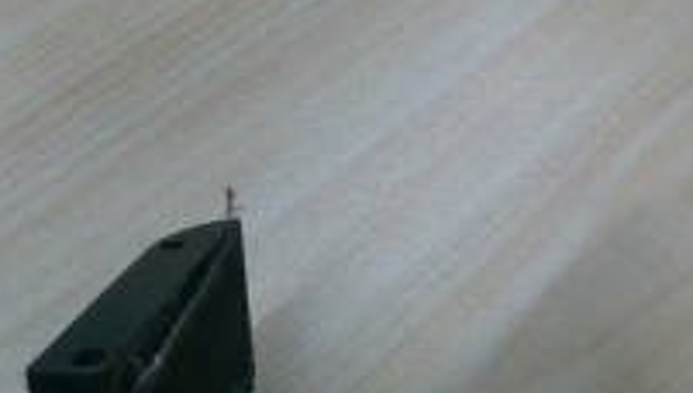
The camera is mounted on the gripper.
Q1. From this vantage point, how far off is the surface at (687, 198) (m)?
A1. around 0.122m

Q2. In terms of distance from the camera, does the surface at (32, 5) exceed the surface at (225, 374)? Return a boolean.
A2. true

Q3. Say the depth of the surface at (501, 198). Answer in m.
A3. around 0.123m

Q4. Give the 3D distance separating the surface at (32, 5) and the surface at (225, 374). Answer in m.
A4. around 0.086m

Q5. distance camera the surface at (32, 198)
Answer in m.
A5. around 0.125m

